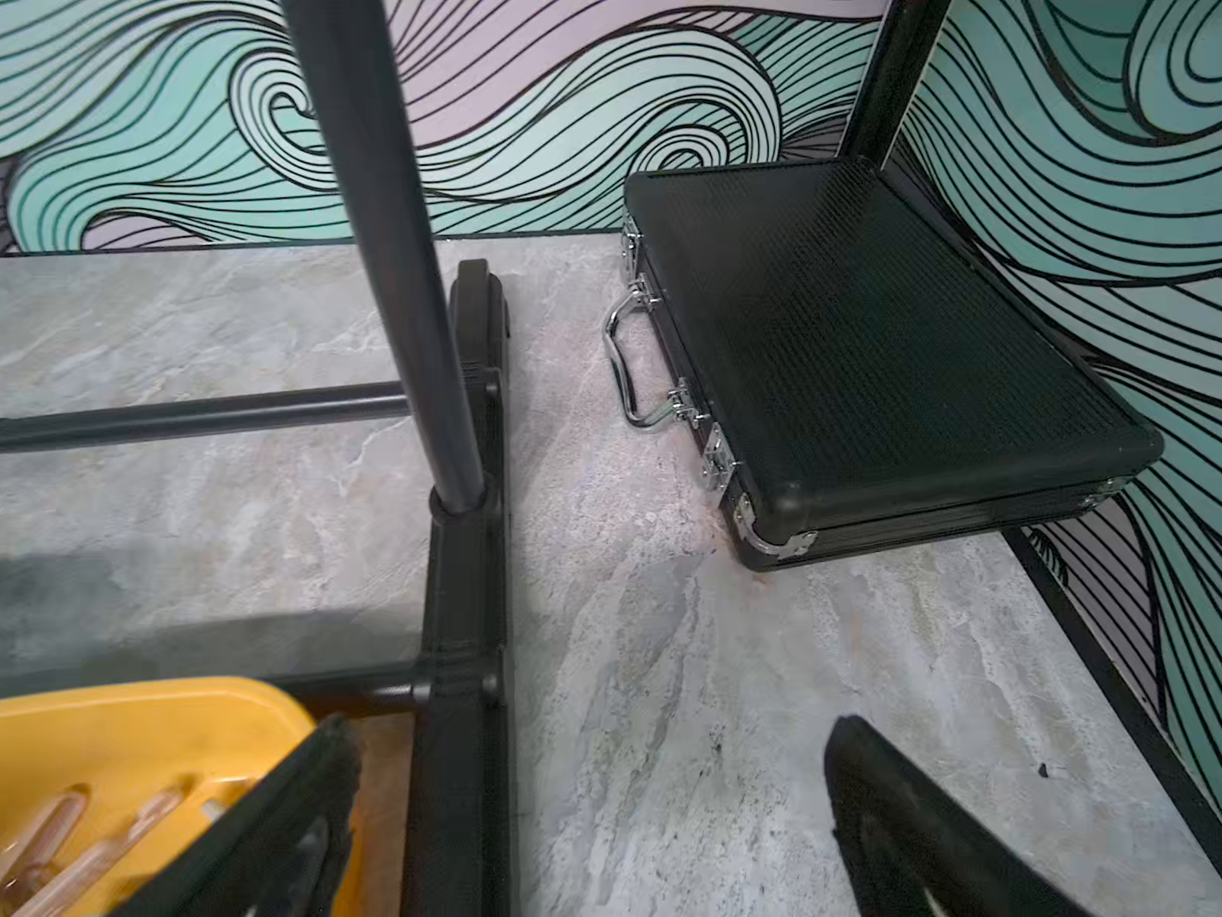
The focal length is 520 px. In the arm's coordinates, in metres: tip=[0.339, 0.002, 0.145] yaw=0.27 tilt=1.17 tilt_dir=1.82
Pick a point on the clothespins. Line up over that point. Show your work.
Clothespins: pixel (50, 834)
Going straight down, the gripper lands at: (569, 847)
Error right in the image ≈ -0.193 m
Error up in the image ≈ 0.000 m
Image right, in the arm's axes = (cos(yaw), sin(yaw)) = (cos(0.27), sin(0.27)) = (0.964, 0.267)
Image up, in the arm's axes = (-sin(yaw), cos(yaw)) = (-0.267, 0.964)
Move = error right × image right + error up × image up = -0.193 × (0.964, 0.267) + 0.000 × (-0.267, 0.964) = (-0.186, -0.052) m
New position = tip + move = (0.339, 0.002) + (-0.186, -0.052) = (0.153, -0.050) m
Distance to move = √((-0.186)² + (-0.052)²) = 0.193 m
Already lined up (within 0.02 m)? 0.193 ≥ 0.02, so no
